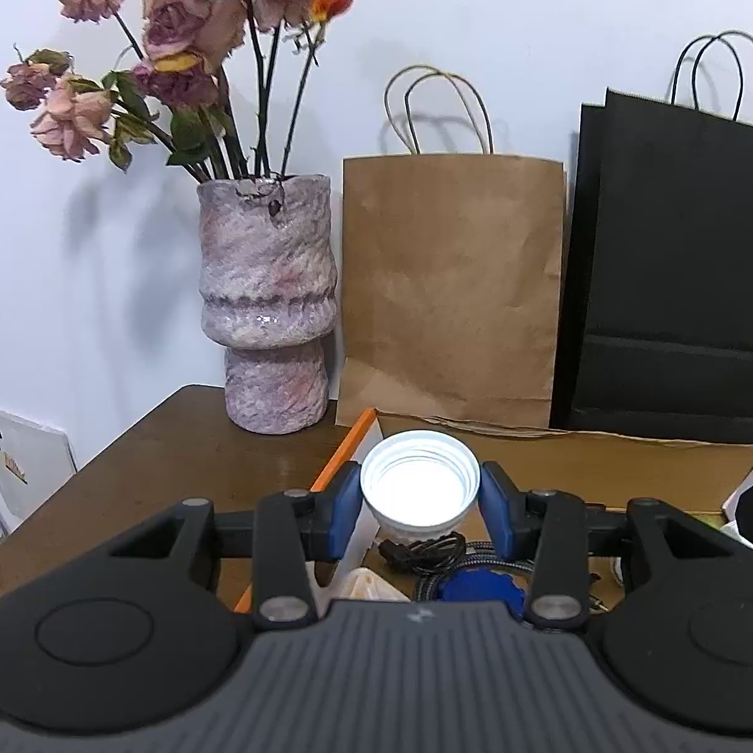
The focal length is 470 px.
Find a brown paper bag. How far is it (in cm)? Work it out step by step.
Position in the image: (450, 244)
Edge pixels: (343, 244), (561, 250)
Span in pixels = sqrt((561 - 343)^2 + (250 - 244)^2) = 218 px
Real span: about 20.4 cm
Depth = focal length * real span / span in pixels = 470 * 20.4 / 218 = 44.0 cm
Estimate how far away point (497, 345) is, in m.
0.411
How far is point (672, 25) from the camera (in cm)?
34.0
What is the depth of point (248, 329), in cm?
38.0
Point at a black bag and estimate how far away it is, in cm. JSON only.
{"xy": [707, 224], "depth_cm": 31.7}
